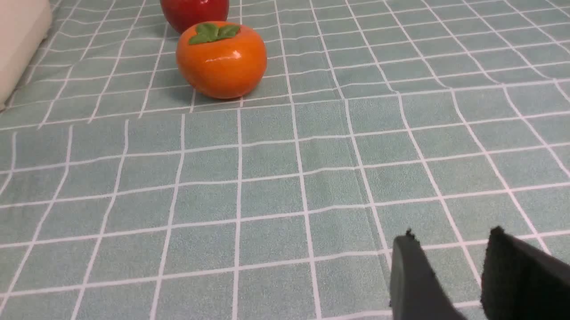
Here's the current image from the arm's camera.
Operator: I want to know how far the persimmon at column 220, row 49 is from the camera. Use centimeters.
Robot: 35.4 cm.
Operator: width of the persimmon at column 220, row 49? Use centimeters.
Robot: 8.2 cm.
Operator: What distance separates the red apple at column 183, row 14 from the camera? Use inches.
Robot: 18.1 in.
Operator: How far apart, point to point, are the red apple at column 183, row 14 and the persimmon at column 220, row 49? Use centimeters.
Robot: 14.1 cm.
